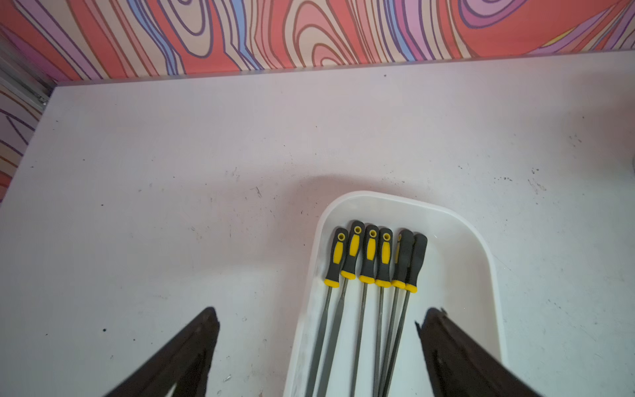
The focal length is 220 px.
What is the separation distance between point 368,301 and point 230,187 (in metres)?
0.215

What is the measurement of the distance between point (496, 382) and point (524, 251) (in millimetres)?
301

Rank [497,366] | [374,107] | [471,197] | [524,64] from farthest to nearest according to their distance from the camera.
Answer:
[524,64], [374,107], [471,197], [497,366]

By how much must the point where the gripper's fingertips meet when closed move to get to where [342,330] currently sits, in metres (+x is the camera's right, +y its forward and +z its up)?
(0.024, 0.137, -0.082)

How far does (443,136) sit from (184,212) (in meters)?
0.383

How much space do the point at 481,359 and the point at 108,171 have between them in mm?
410

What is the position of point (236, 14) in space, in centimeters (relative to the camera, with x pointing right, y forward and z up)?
(-12.4, 33.7, 25.7)

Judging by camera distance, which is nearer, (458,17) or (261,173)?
(261,173)

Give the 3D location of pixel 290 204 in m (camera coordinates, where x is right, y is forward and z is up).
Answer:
(-0.036, 0.288, -0.010)

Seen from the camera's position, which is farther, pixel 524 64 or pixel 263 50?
pixel 524 64

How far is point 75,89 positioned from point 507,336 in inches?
26.39

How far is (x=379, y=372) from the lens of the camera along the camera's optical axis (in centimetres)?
21.9

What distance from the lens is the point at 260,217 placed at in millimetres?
279

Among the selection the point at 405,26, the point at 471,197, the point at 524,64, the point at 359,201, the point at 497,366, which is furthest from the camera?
the point at 524,64

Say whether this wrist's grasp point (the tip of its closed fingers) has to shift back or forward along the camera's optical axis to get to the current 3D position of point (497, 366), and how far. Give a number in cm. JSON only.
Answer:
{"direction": "back", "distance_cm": 3.2}

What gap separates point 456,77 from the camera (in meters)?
0.401

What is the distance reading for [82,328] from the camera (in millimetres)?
225

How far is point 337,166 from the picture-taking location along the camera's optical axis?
1.029 feet

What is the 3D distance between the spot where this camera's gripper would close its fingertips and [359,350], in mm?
166

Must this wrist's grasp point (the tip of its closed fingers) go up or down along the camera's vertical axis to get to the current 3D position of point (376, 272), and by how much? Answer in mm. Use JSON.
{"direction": "down", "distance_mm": 31}

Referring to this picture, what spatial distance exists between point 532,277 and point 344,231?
0.751 feet

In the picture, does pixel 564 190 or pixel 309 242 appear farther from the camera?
pixel 564 190

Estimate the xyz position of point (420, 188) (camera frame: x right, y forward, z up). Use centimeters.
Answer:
(14.0, 30.5, 1.0)

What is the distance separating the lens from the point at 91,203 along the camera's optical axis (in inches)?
10.91

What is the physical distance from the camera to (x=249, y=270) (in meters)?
0.252

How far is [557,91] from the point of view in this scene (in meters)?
0.395

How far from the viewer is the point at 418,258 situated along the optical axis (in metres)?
0.246
